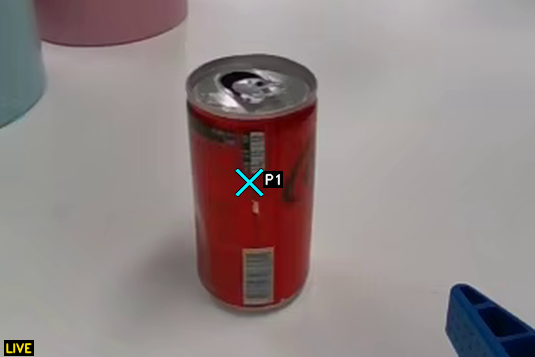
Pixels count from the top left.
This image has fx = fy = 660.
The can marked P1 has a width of 0.049 metres.
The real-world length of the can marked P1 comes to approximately 0.111 metres.
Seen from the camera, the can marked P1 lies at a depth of 0.252 metres.
